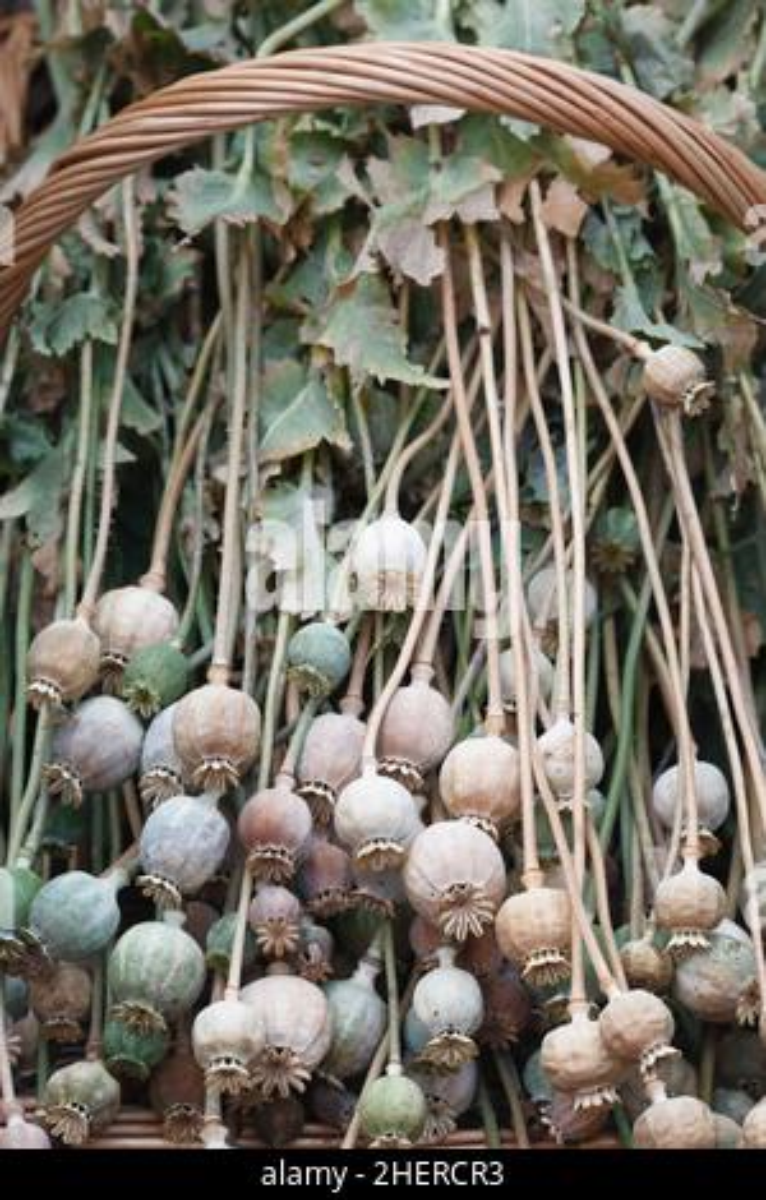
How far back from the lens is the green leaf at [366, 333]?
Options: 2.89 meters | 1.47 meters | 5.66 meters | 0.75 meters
1.47 meters

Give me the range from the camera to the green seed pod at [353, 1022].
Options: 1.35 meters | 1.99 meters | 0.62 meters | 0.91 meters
1.35 meters

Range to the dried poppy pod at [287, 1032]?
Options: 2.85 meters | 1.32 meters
1.32 meters

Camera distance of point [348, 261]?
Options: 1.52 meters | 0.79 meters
1.52 meters

